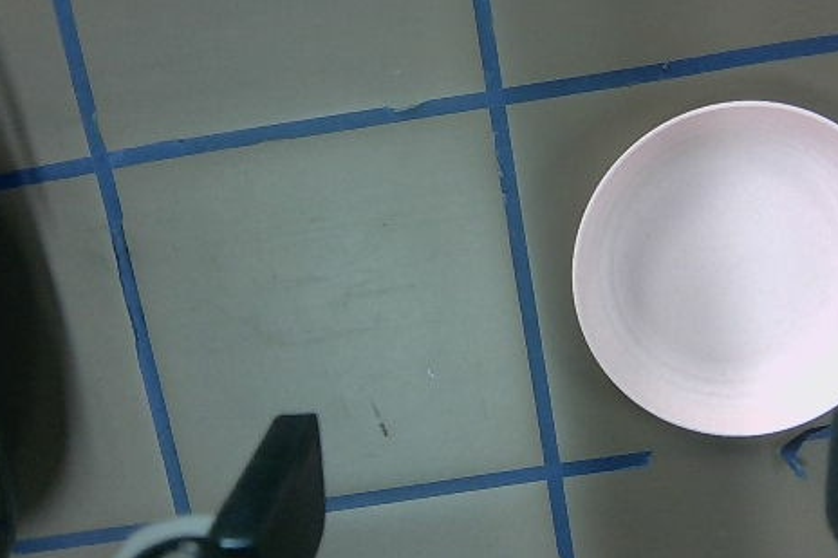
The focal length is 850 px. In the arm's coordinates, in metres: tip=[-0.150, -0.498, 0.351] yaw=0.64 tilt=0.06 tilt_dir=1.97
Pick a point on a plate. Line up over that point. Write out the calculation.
Plate: at (744, 268)
Going straight down, the gripper lands at: (537, 206)
Offset right in the image ≈ 0.124 m
Offset up in the image ≈ -0.038 m
Image right, in the arm's axes = (cos(yaw), sin(yaw)) = (cos(0.64), sin(0.64)) = (0.802, 0.597)
Image up, in the arm's axes = (-sin(yaw), cos(yaw)) = (-0.597, 0.802)
Move = offset right * image right + offset up * image up = 0.124 * (0.802, 0.597) + (-0.038) * (-0.597, 0.802) = (0.122, 0.044) m
New position = tip + move = (-0.150, -0.498) + (0.122, 0.044) = (-0.028, -0.454) m
Length of the move = sqrt(0.122^2 + 0.044^2) = 0.130 m
Lined up before moving (within 0.02 m)? 0.130 >= 0.02, so no
